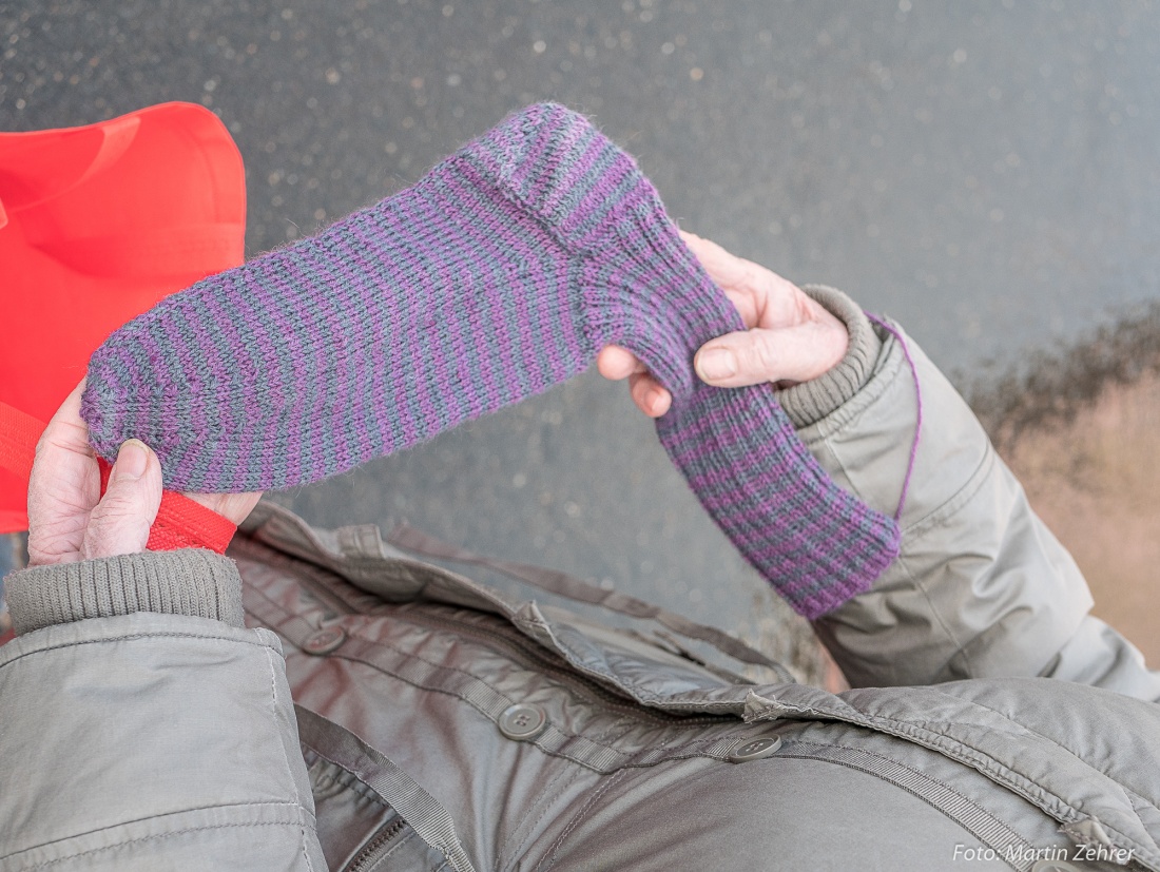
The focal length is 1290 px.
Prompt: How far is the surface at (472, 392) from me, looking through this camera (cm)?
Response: 56.2 cm

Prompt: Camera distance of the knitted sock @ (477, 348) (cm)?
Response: 56.0 cm

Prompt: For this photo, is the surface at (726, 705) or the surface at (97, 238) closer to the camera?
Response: the surface at (726, 705)

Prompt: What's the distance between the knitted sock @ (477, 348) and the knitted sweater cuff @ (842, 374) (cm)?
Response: 16.3 cm

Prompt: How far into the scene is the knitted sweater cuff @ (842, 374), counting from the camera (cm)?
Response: 57.7 cm

